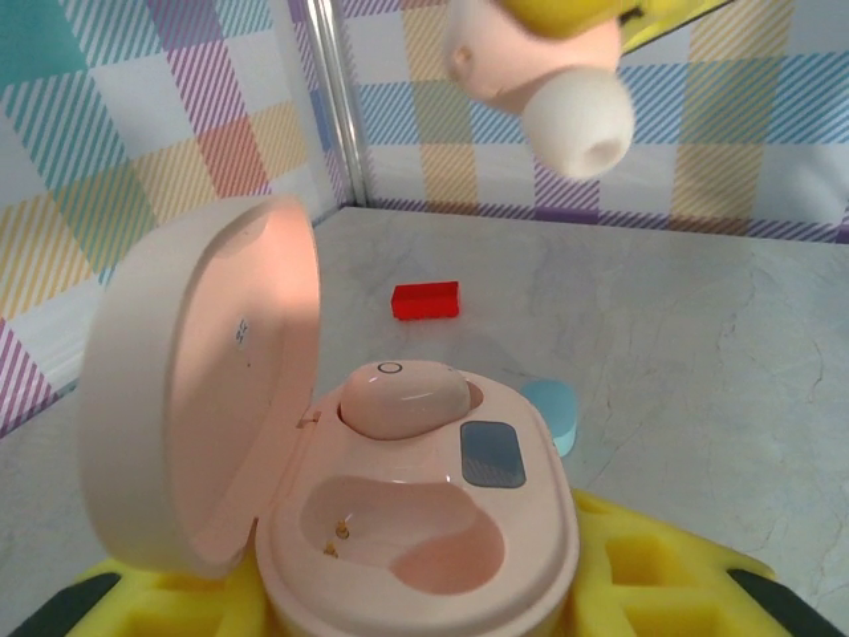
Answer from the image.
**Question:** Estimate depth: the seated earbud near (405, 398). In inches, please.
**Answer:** Maybe 3.1in.

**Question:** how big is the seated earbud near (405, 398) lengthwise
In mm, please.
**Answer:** Estimated 20mm.

